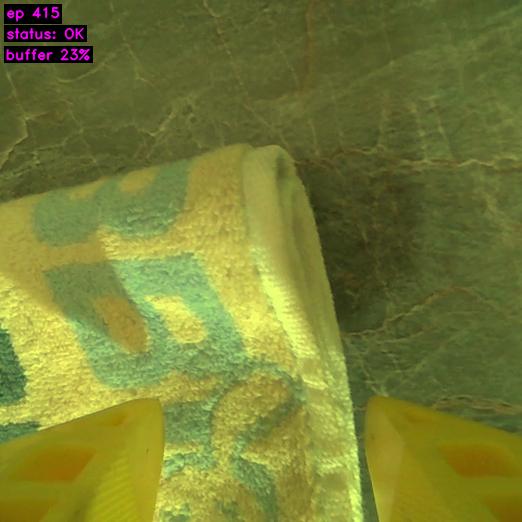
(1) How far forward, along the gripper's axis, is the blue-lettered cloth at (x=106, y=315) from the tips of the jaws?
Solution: About 1.3 centimetres.
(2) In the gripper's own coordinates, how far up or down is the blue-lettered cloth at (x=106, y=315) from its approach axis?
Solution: A correction of 1.8 centimetres up.
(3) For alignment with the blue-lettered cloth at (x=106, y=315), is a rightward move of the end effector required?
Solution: No.
